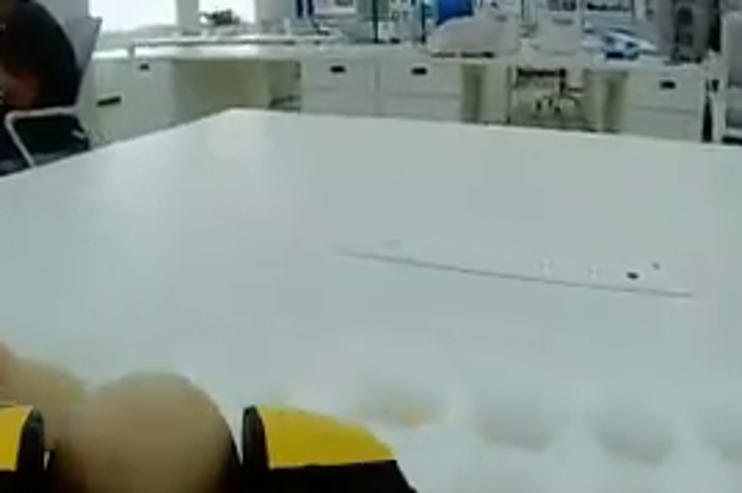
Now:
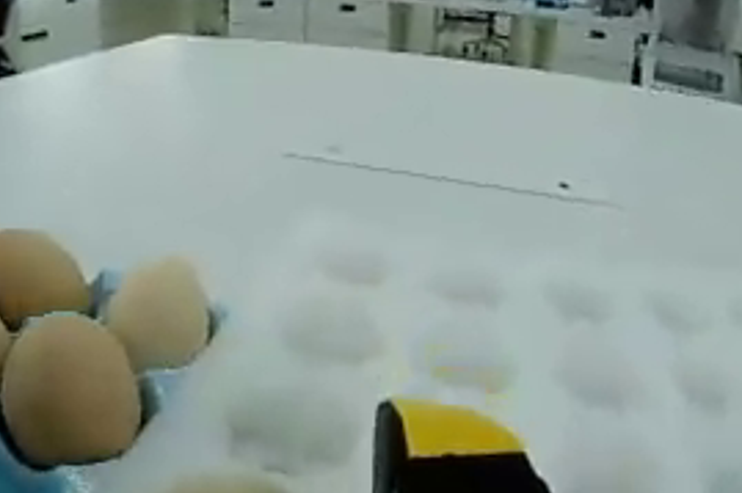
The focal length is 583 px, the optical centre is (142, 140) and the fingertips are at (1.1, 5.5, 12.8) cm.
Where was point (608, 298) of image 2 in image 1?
[664, 422]
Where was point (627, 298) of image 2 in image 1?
[687, 419]
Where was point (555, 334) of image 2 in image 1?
[605, 471]
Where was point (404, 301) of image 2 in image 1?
[444, 438]
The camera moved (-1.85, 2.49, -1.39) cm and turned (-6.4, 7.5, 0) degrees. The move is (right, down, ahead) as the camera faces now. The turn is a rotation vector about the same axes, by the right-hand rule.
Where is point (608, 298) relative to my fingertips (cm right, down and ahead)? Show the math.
Match in image 1: (664, 422)
Lens distortion: too large to triangulate
Estimated depth ≈ 18.0 cm
Right of the camera ≈ 19.6 cm
Down from the camera ≈ 6.7 cm
From the fingertips = (right, down, depth) - fingertips = (19.6, 6.7, 18.0) - (1.1, 5.5, 12.8) = (18.5, 1.2, 5.2) cm
Between the fingers? no
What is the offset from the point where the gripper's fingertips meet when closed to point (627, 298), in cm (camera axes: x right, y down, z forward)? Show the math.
Match in image 1: (687, 419)
Lens distortion: too large to triangulate
Estimated depth ≈ 17.6 cm
Right of the camera ≈ 20.6 cm
Down from the camera ≈ 6.8 cm
From the fingertips = (right, down, depth) - fingertips = (20.6, 6.8, 17.6) - (1.1, 5.5, 12.8) = (19.5, 1.3, 4.8) cm
Between the fingers? no
